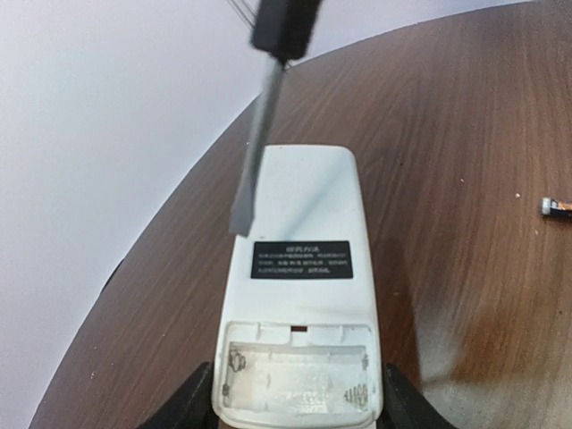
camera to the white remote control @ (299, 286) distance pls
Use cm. Roughly 10.2 cm.
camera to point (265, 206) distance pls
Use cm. Roughly 12.6 cm.
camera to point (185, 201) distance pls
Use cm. Roughly 46.6 cm.
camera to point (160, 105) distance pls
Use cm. Roughly 54.0 cm.
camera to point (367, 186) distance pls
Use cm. Roughly 23.8 cm.
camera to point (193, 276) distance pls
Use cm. Roughly 30.3 cm.
